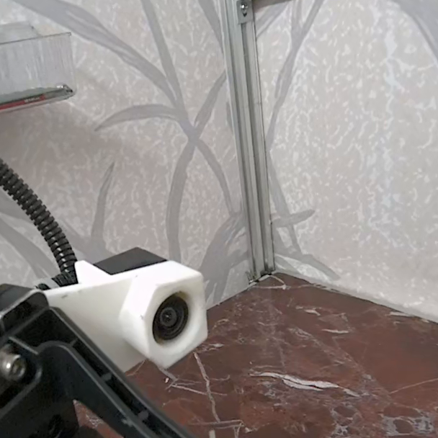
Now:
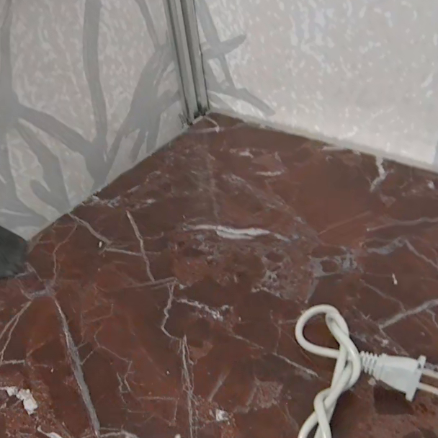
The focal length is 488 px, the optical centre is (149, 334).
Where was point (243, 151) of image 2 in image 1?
[309, 309]
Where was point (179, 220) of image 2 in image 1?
[245, 365]
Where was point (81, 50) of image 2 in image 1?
[166, 210]
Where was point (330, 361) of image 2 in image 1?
out of view
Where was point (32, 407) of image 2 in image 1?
out of view
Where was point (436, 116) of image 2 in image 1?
out of view
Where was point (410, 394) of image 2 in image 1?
out of view
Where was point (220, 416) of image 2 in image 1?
out of view
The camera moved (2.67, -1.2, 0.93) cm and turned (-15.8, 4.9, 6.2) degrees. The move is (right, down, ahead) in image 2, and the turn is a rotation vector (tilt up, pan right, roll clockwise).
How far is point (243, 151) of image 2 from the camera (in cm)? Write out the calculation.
Match in image 1: (309, 309)
Lens distortion: small, but non-square pixels can throw off triangulation
Estimated depth ≈ 64.9 cm
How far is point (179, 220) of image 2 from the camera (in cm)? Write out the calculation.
Match in image 1: (245, 365)
Lens distortion: small, but non-square pixels can throw off triangulation
Estimated depth ≈ 58.6 cm
